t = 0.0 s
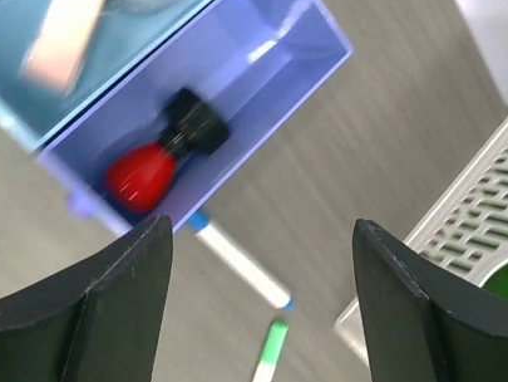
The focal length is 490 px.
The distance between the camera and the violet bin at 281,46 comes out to 0.340 m.
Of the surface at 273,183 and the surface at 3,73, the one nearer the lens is the surface at 3,73.
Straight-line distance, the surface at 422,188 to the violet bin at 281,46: 0.173 m.
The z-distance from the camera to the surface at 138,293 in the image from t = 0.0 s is 0.114 m.
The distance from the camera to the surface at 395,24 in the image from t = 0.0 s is 0.379 m.
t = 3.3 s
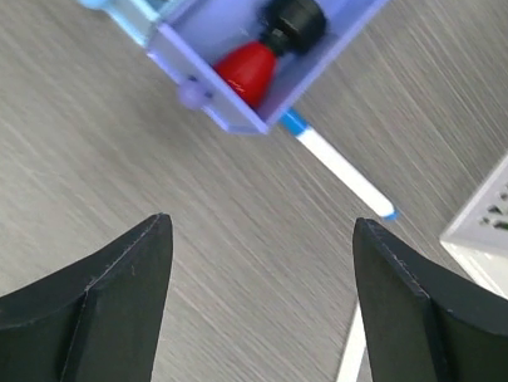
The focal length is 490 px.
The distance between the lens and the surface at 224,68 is 0.288 m.
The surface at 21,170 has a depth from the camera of 0.291 m.
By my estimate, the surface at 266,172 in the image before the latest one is 0.352 m from the camera.
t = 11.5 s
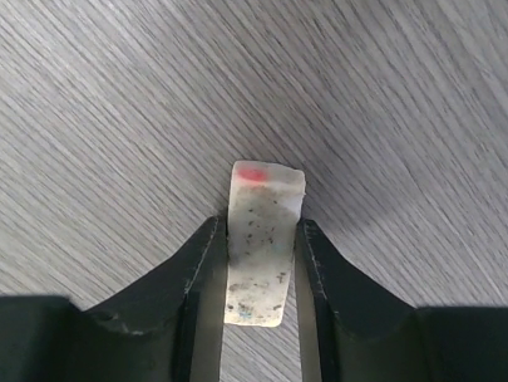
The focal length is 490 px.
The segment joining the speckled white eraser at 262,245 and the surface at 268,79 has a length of 0.047 m.
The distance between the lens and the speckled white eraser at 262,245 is 0.143 m.
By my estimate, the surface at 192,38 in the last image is 0.123 m from the camera.
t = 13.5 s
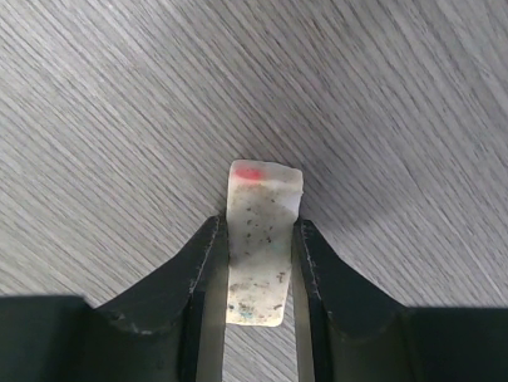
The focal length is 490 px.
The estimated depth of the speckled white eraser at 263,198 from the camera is 0.136 m.
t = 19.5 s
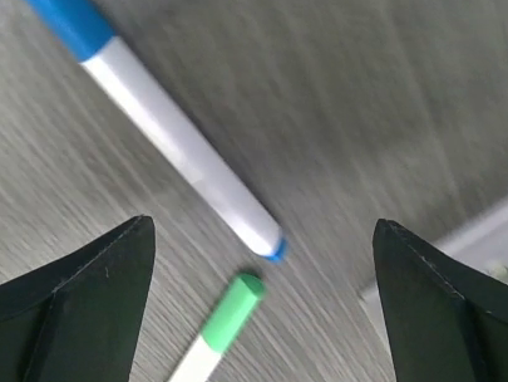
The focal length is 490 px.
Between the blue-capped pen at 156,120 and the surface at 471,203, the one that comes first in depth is the blue-capped pen at 156,120.
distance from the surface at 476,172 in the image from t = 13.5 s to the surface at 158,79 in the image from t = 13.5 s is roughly 0.095 m
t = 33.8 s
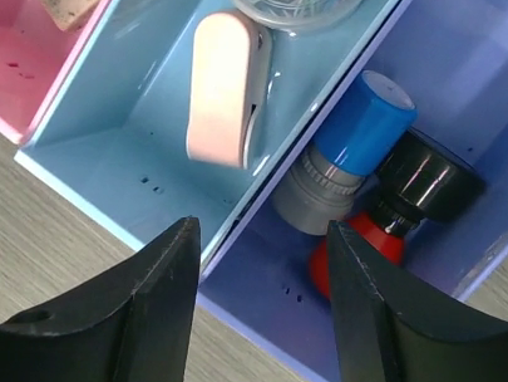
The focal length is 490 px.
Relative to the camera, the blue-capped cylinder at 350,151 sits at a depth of 0.176 m.
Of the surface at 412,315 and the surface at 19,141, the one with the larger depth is the surface at 19,141.
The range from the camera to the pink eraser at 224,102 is 0.188 m.
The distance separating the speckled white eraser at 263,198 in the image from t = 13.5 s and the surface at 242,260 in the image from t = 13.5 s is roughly 0.022 m.
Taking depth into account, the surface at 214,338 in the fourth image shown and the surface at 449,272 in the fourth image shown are 0.089 m apart.
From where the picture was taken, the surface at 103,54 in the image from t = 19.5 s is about 0.133 m away.
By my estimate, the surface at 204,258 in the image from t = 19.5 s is 0.183 m from the camera.
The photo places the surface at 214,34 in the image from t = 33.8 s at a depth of 0.177 m.
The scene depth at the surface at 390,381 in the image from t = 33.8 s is 0.071 m.
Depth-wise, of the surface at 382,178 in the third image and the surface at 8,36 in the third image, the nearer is the surface at 8,36 in the third image.
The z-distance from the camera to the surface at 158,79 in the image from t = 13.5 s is 0.129 m.
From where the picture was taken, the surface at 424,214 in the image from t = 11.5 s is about 0.151 m away.
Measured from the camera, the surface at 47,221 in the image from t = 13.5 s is 0.154 m away.
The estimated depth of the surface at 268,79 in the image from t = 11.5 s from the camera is 0.128 m.
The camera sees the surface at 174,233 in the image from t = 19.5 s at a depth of 0.175 m.
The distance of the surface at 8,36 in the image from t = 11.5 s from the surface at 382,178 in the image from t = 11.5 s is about 0.107 m.
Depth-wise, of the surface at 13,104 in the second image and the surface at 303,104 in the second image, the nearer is the surface at 13,104 in the second image.
